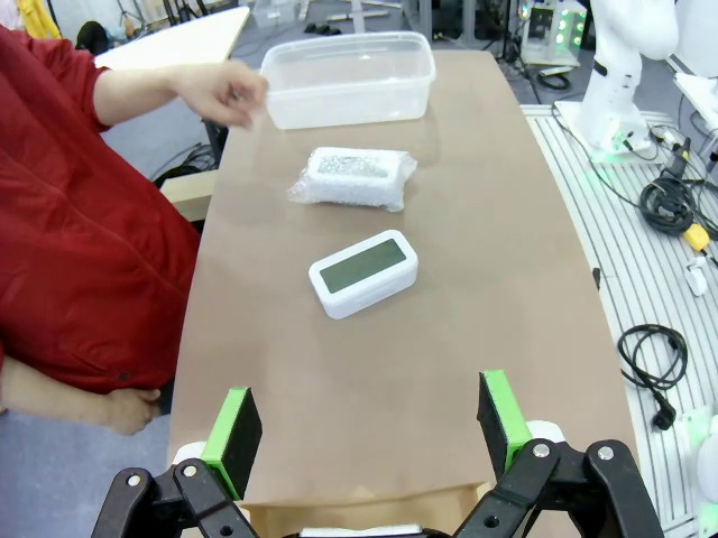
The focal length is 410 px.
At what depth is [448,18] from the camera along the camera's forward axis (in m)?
2.388

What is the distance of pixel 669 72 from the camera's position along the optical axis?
2180 millimetres

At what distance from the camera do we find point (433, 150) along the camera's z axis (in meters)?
0.689

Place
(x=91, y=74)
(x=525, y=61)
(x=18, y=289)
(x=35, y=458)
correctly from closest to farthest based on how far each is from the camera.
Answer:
(x=18, y=289) → (x=91, y=74) → (x=35, y=458) → (x=525, y=61)

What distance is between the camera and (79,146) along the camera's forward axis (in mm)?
483

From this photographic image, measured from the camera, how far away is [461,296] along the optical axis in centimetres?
53.7

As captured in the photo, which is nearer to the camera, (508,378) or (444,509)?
(444,509)

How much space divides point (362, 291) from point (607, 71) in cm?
72.5

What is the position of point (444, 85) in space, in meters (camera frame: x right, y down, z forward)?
(0.176, -0.404, 0.792)

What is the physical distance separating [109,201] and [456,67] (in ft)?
2.503

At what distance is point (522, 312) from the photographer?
0.517m

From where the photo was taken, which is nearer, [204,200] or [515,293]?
[515,293]

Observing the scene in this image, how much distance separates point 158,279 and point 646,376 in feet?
2.690

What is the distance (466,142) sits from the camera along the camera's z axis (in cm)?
69.4

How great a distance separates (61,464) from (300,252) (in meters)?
1.644

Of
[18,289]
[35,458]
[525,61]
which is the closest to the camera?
[18,289]

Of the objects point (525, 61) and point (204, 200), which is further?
point (525, 61)

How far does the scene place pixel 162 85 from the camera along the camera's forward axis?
483 mm

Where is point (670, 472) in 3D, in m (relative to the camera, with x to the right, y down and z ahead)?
(0.508, 0.325, 0.476)

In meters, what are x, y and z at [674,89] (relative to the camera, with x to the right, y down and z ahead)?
(2.208, -1.319, 2.045)

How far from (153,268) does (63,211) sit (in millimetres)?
188

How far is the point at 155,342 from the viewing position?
62.5cm

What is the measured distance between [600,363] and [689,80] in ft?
3.465
